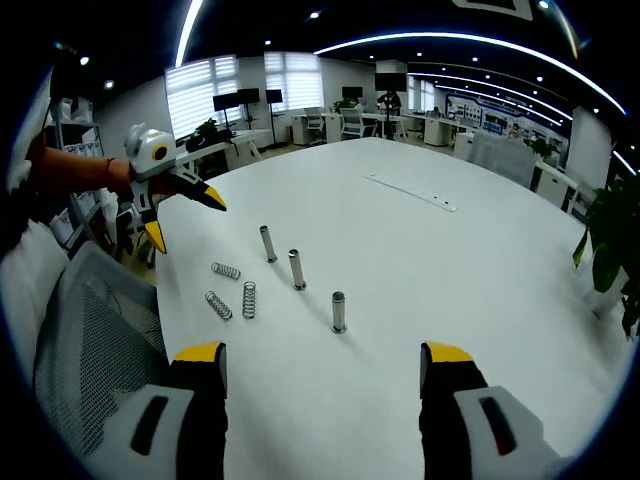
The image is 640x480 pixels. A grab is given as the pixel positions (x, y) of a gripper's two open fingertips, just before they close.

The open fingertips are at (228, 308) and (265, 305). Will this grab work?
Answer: No

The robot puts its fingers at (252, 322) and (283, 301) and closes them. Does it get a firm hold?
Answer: No

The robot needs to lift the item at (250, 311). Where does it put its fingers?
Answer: [[234, 302], [261, 283]]

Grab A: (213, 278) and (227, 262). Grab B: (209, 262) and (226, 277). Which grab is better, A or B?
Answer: A

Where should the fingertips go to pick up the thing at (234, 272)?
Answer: [[206, 268], [249, 273]]

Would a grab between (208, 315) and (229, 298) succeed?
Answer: Yes

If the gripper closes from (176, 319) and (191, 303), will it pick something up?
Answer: No

